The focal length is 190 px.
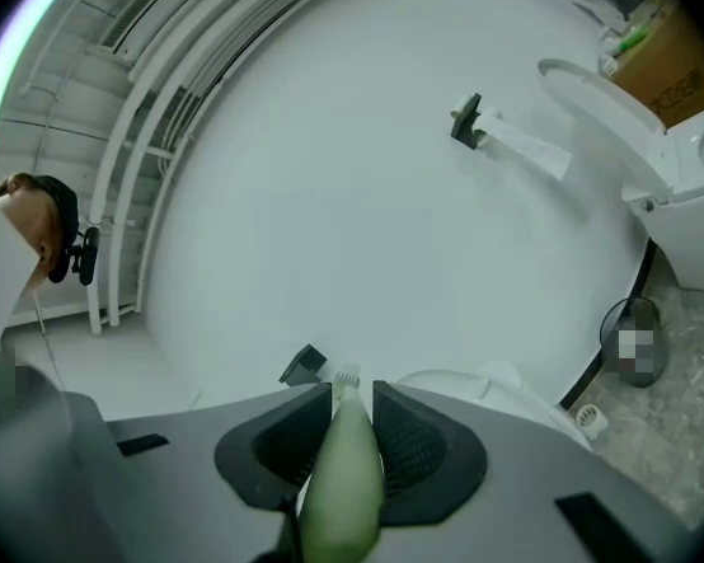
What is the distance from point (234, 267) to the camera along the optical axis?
0.83 metres

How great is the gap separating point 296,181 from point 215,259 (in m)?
0.58

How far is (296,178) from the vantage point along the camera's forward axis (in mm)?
709

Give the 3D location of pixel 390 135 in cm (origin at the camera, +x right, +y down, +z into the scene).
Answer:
(13.8, -53.0, 59.6)

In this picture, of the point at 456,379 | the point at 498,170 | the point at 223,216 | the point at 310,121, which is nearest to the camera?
the point at 456,379

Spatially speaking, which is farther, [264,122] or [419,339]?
[264,122]

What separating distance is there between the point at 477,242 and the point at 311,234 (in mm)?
579

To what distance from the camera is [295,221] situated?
0.72 meters

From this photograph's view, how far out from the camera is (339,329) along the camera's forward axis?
2.311 feet

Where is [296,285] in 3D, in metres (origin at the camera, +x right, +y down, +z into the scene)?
(-0.219, 0.014, 0.743)

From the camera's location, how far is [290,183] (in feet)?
2.36

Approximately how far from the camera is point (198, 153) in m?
0.88

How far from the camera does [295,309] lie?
2.468ft

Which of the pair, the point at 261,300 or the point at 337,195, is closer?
the point at 337,195

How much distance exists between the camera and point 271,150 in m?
0.73

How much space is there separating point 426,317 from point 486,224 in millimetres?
367

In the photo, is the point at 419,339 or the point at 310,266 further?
the point at 310,266

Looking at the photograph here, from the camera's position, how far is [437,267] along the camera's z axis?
59.4cm

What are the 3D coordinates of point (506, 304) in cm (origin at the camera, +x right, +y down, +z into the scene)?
(51.9, 7.2, 53.8)

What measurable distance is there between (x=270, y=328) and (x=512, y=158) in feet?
3.81

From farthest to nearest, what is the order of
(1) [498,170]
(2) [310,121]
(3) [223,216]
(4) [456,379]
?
(3) [223,216]
(2) [310,121]
(1) [498,170]
(4) [456,379]

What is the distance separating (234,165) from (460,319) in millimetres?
1211

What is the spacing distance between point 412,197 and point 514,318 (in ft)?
1.77
